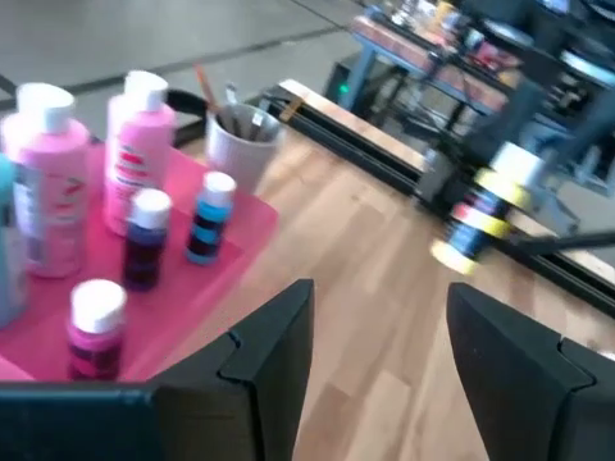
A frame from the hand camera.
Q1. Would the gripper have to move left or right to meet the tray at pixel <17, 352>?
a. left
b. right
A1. a.

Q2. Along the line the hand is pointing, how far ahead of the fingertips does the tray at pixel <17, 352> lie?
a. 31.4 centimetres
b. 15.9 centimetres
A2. b.

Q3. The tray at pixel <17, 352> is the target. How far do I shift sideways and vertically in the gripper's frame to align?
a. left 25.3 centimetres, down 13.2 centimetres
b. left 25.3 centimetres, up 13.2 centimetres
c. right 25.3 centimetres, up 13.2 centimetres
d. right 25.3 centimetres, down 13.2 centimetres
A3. a.

